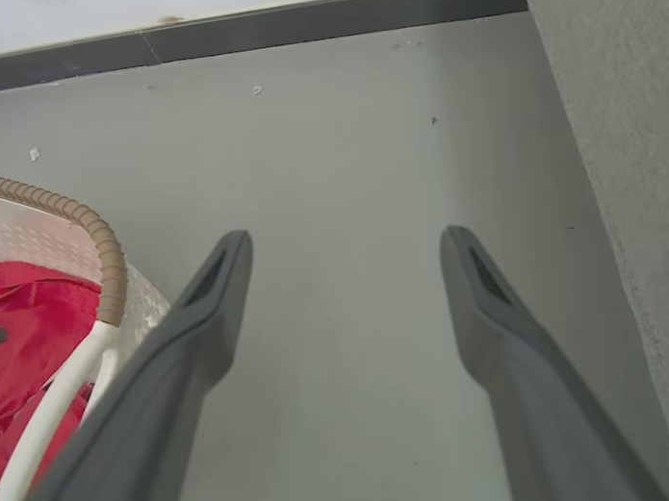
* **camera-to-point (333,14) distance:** 0.454 m
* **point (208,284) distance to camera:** 0.093 m
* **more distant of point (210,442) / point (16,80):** point (16,80)
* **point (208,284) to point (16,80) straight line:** 0.582 m
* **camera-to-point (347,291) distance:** 0.366 m
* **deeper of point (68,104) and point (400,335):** point (68,104)
